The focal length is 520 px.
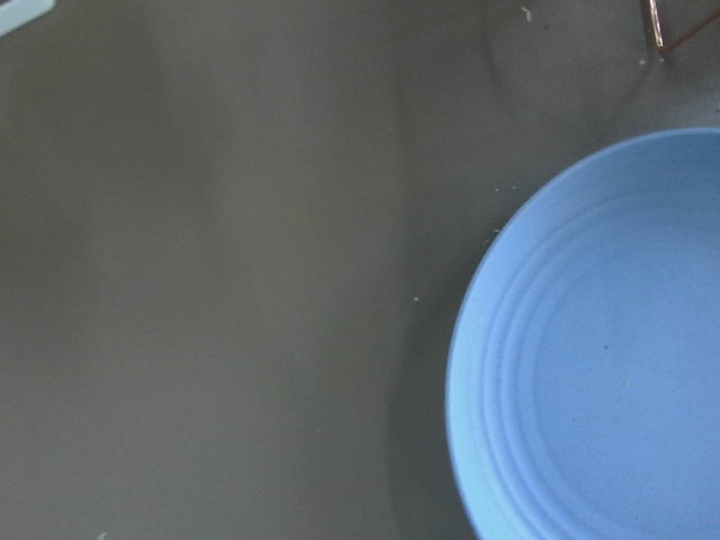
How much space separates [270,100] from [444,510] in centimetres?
20.6

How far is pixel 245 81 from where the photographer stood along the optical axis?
9.68 inches

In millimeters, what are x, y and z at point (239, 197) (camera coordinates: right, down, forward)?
(-56, -35, 243)

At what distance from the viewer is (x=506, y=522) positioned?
0.222 metres

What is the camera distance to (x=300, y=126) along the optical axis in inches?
9.67

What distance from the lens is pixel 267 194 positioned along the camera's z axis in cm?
24.3

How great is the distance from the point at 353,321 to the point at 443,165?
0.277 feet

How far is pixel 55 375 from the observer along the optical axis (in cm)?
23.6

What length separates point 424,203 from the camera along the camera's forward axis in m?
0.246

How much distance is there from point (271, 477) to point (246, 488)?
0.040ft

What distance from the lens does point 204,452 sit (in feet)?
0.774

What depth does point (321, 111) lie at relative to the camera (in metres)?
0.246

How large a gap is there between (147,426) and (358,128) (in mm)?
167

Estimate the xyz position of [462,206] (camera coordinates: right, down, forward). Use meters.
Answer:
(0.048, -0.031, 0.246)

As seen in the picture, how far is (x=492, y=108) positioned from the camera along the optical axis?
24.9 centimetres

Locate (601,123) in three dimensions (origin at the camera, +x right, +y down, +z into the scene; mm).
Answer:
(115, -72, 251)

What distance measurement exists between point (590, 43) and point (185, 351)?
0.241 meters

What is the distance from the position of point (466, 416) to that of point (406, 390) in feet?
0.101
